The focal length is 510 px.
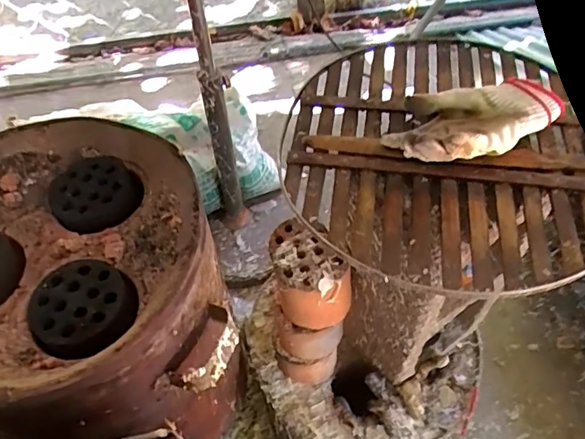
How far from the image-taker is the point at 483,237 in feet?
1.665

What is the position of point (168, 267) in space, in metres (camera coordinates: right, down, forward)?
(-0.135, 0.053, 0.556)

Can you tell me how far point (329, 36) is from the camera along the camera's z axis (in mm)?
2325

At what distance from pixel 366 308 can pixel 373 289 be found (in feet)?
0.220

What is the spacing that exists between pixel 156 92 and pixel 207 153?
93.2cm

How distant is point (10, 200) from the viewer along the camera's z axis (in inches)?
25.17

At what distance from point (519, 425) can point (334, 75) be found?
97.2 centimetres

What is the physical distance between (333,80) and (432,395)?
495mm

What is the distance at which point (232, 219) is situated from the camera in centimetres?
151.2

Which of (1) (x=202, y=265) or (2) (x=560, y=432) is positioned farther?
(2) (x=560, y=432)

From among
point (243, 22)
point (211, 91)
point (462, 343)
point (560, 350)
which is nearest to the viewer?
point (462, 343)

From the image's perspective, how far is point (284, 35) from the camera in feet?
8.097

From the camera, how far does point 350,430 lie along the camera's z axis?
0.767m

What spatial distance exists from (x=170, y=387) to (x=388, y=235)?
307mm

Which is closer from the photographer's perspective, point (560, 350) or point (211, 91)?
point (211, 91)

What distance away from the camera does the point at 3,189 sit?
2.108 feet

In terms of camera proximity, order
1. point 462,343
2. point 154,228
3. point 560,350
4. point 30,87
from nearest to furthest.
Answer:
point 154,228 < point 462,343 < point 560,350 < point 30,87

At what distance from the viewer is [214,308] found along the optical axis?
24.44 inches

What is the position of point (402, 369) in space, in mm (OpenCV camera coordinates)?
(156, 212, 726)

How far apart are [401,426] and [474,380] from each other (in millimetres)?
153

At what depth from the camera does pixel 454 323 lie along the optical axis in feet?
2.742

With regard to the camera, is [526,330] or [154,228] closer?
[154,228]

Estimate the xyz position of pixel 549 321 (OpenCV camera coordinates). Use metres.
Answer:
(0.685, 0.271, 1.364)
